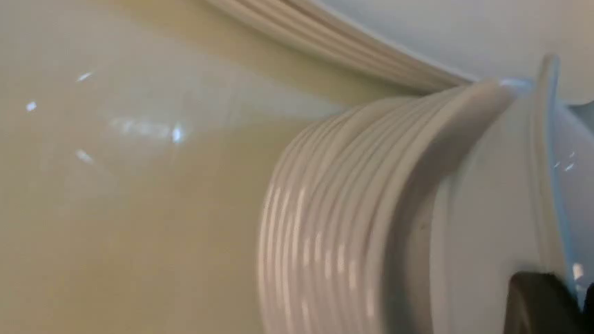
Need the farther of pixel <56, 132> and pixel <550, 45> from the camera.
pixel <550, 45>
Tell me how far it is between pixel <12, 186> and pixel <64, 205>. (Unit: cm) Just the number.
1.7
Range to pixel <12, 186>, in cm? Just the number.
21.3
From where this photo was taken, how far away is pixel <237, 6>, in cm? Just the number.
22.5
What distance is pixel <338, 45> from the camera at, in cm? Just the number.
23.2
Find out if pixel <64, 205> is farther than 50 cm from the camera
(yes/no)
no
